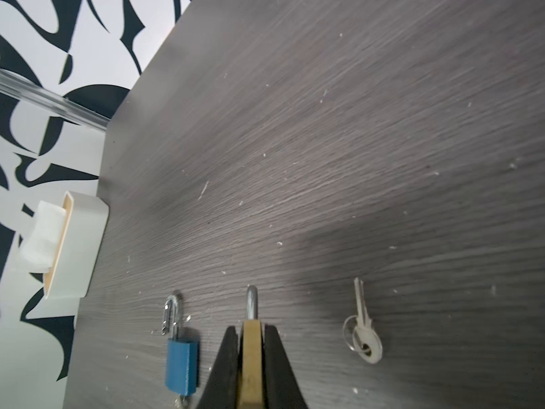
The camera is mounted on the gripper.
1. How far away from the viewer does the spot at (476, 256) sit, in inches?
4.0 in
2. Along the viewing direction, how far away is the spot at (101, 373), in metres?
0.301 m
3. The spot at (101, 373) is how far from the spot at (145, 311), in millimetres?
145 mm
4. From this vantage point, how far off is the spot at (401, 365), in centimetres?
10.8 cm
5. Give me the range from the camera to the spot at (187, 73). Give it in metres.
0.322 m
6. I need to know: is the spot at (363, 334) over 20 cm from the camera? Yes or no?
no
